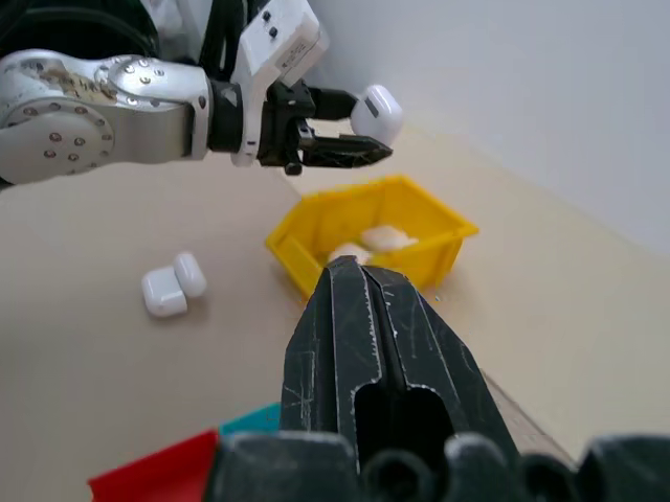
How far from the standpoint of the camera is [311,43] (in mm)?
257

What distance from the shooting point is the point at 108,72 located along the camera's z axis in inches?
9.59

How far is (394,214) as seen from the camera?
46.8 cm

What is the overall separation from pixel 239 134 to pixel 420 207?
0.747 ft

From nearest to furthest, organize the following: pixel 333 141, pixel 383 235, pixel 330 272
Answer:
pixel 330 272 < pixel 333 141 < pixel 383 235

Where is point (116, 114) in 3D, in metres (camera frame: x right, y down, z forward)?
(-0.125, -0.079, 0.241)

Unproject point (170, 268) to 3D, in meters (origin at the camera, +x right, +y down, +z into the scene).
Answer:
(-0.141, 0.016, 0.366)

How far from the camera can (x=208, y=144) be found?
0.29m

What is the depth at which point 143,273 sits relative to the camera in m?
0.39

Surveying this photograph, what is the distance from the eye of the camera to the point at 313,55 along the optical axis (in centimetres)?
26.6

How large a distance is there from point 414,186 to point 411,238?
57 mm

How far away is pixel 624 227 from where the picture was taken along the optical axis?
55.8 centimetres

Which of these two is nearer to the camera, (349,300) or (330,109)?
(349,300)

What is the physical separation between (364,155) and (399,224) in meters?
0.15

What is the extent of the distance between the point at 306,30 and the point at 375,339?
235mm

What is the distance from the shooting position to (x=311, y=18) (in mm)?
246

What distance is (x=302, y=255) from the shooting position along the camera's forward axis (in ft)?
1.24

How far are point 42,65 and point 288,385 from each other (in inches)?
9.96

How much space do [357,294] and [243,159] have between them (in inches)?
9.70

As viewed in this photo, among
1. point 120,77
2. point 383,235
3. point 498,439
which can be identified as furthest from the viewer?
point 383,235

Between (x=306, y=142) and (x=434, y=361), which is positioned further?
(x=306, y=142)

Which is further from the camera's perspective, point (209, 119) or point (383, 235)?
point (383, 235)

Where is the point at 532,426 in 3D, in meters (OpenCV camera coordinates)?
(0.159, 0.139, 0.321)
